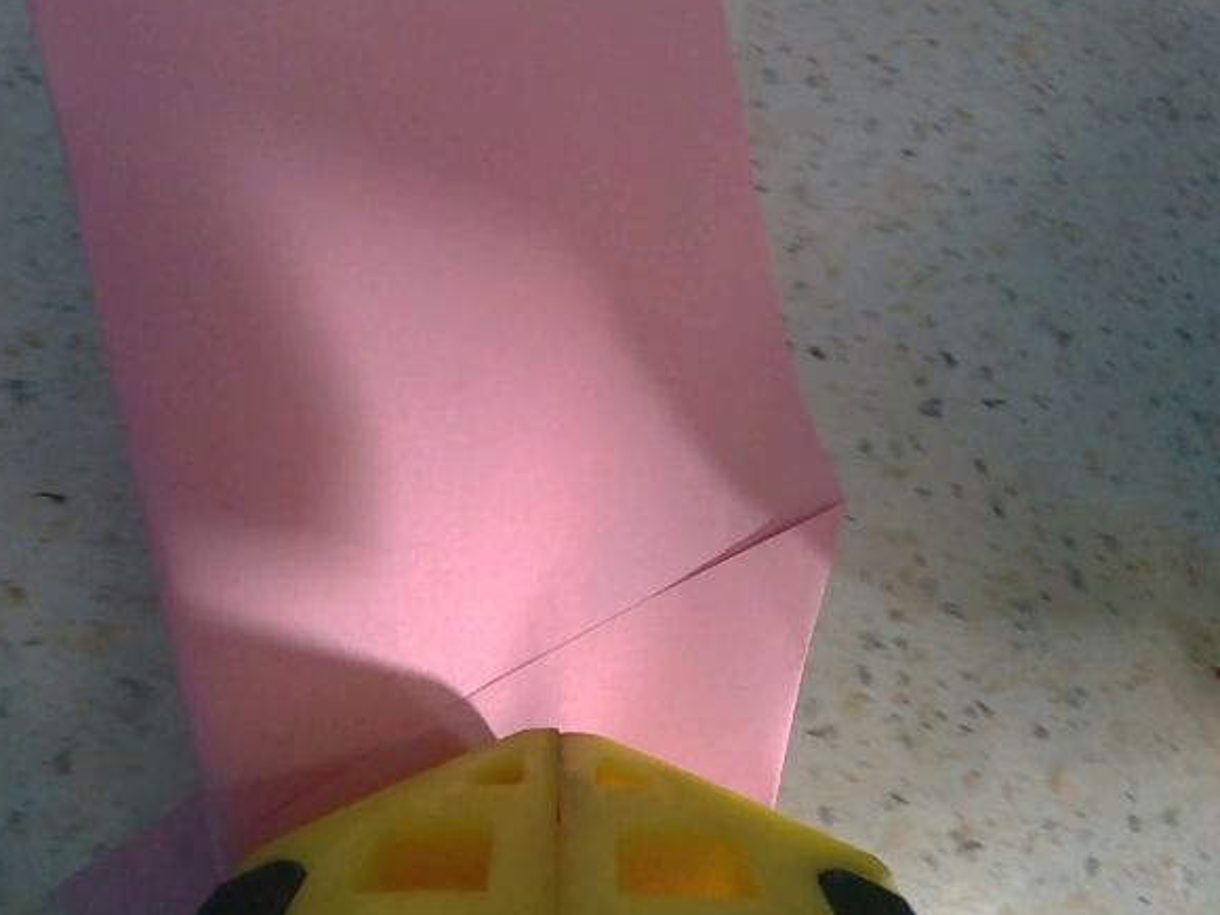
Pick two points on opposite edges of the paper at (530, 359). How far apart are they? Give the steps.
Real span ≈ 9.4 cm
Endpoints: (129, 443), (775, 308)
Span in pixels = √((775 - 129)² + (443 - 308)²) = 660 px
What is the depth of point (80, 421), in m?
0.106
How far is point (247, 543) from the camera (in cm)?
9.1
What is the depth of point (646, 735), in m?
0.105
